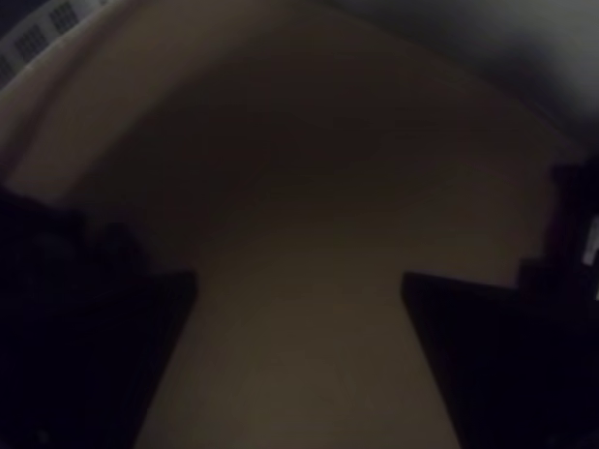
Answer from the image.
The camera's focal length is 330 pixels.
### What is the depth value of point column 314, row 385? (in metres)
About 0.262 m

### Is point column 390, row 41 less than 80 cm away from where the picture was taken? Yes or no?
Yes

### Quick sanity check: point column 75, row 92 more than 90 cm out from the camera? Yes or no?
No

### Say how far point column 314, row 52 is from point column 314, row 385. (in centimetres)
About 41.6 cm

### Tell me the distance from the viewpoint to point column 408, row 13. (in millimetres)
About 492 mm

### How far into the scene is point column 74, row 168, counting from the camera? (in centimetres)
About 36.4 cm

